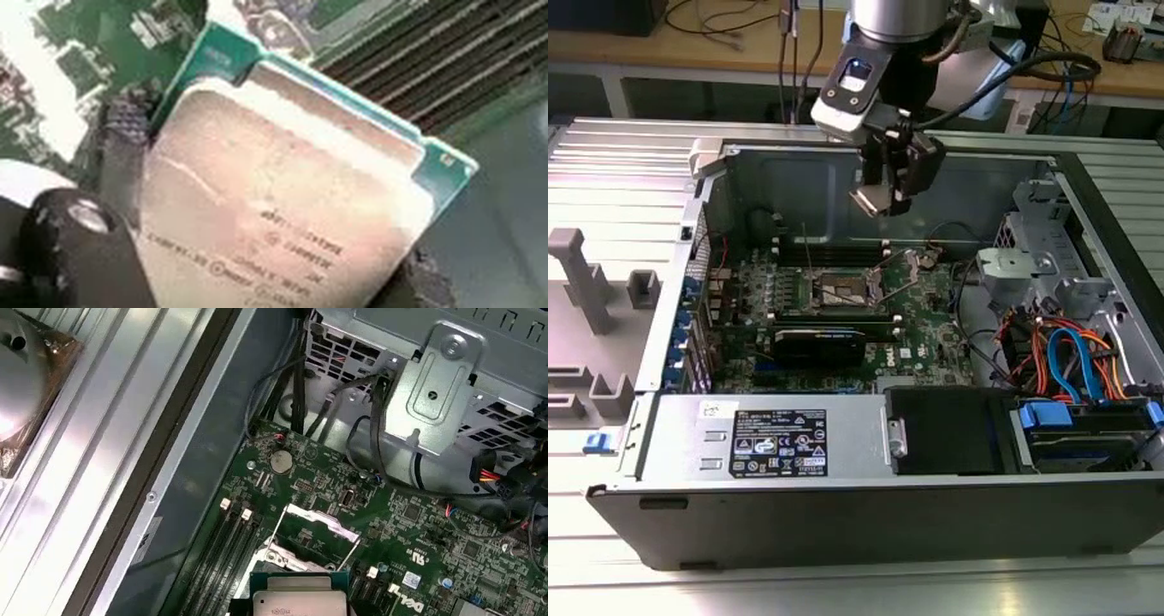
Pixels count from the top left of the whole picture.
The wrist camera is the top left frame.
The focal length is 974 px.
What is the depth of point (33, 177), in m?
0.13
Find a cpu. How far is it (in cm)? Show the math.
Position in the image: (270, 250)
Edges: (145, 148), (384, 282)
Size in the image = sqrt((384 - 145)^2 + (282 - 148)^2) = 274 px
Physical size ≈ 4.3 cm
Distance from the camera = focal length * physical size / size in the image = 974 * 4.3 / 274 = 15.3 cm
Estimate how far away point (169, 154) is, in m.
0.14
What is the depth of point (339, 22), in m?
0.28
